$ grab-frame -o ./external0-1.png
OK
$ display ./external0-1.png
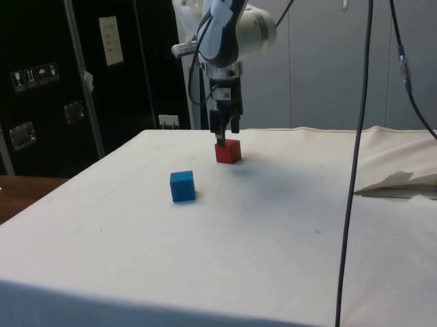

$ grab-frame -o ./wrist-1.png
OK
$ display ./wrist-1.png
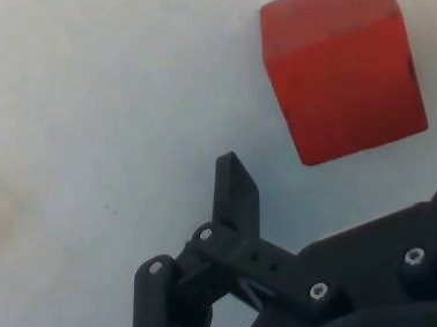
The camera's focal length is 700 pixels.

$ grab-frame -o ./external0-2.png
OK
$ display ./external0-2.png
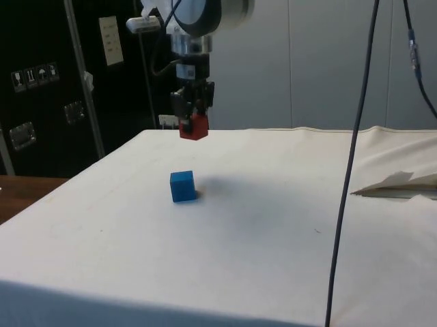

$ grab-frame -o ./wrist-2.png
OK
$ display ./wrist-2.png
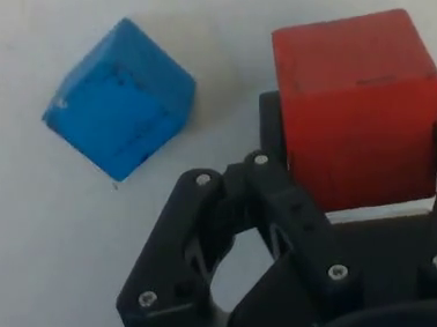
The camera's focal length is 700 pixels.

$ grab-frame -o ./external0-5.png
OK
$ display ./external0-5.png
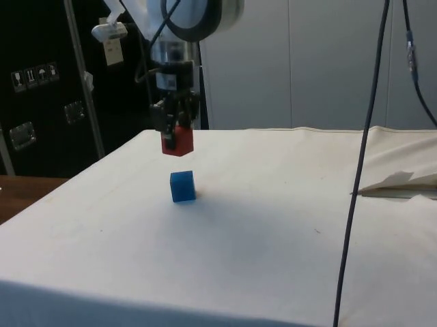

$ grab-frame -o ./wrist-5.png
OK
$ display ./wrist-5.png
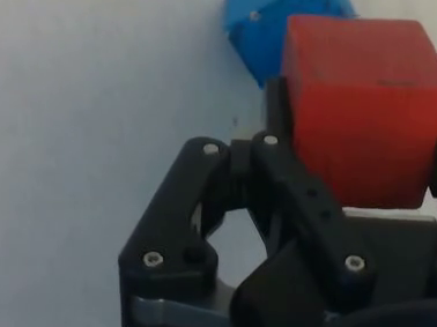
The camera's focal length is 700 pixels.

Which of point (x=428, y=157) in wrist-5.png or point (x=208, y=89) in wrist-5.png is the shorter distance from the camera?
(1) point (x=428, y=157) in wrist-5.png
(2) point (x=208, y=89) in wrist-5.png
(1)
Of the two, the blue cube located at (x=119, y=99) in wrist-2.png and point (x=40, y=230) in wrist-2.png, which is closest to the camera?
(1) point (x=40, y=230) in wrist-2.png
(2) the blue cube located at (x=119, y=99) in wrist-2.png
(2)
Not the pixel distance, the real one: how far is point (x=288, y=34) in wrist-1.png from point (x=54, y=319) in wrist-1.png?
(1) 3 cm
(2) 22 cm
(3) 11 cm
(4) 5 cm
(2)
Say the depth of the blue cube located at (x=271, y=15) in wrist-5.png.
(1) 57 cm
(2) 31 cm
(2)
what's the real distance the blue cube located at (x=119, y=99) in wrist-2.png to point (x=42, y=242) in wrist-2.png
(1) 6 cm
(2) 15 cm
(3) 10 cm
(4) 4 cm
(2)
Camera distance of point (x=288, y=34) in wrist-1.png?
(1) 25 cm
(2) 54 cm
(1)
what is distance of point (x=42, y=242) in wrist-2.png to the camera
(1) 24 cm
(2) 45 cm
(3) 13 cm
(2)
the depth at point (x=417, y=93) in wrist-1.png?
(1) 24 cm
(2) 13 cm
(1)
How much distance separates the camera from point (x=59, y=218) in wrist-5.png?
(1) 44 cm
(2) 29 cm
(1)
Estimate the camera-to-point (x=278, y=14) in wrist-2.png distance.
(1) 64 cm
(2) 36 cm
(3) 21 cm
(2)
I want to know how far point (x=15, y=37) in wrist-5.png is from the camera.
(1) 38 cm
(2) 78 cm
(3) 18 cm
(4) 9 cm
(1)
